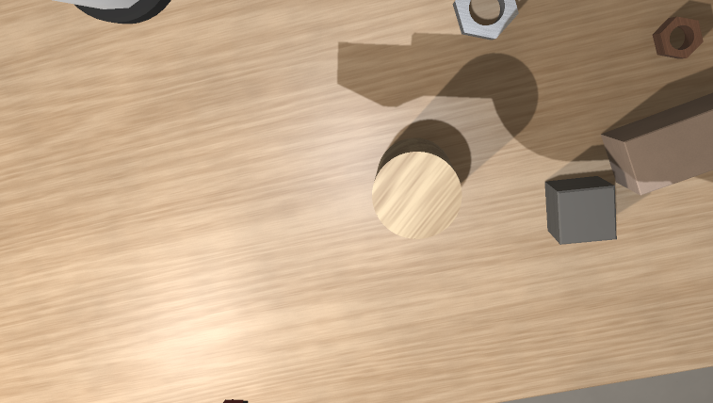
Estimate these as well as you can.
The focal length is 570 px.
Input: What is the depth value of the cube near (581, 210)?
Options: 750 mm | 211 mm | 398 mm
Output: 398 mm
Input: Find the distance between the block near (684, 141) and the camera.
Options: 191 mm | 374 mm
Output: 374 mm
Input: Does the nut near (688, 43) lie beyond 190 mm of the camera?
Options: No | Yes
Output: Yes
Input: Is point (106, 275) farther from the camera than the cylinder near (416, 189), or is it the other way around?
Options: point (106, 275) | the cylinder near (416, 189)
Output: point (106, 275)
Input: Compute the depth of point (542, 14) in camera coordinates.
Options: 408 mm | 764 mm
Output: 408 mm
